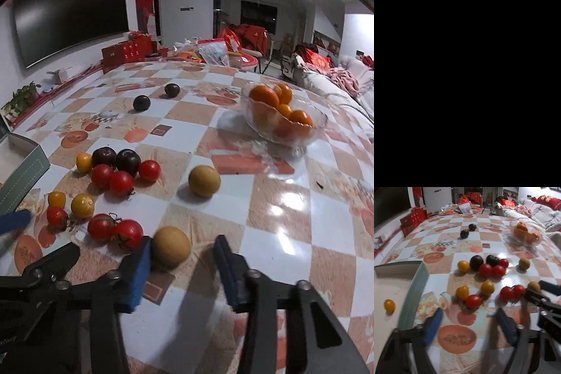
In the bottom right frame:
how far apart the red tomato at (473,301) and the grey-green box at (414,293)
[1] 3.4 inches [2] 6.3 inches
1
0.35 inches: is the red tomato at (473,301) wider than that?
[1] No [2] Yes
2
